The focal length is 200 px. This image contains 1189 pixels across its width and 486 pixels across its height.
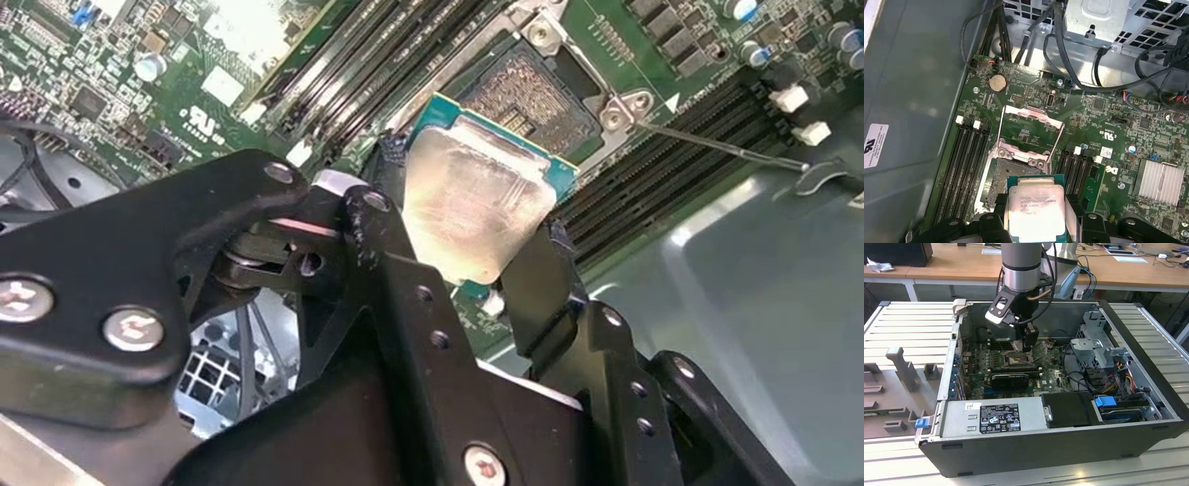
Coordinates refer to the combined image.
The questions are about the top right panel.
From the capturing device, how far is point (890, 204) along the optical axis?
16.8cm

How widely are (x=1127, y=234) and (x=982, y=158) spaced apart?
17.0 centimetres

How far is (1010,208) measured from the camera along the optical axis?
15.2 cm

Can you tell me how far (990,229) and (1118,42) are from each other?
254 millimetres

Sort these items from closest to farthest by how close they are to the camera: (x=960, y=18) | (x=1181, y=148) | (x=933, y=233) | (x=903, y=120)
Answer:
(x=933, y=233), (x=903, y=120), (x=960, y=18), (x=1181, y=148)

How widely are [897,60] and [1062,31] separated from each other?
0.128m

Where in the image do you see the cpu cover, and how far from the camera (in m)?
[1029,126], 0.239 m

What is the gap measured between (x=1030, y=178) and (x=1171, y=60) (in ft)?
0.564

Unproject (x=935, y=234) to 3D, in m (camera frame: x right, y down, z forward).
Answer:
(-0.042, 0.053, 0.094)

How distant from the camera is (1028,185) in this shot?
0.157m

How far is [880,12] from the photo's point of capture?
0.324 feet

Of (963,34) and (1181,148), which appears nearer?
(963,34)

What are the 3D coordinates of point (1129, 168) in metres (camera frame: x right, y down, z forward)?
(0.121, 0.051, 0.232)

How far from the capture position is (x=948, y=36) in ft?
0.593

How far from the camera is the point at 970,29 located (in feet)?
0.727

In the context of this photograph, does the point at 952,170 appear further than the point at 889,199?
Yes

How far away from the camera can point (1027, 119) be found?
0.239 m

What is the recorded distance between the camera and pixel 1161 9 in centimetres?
18.2
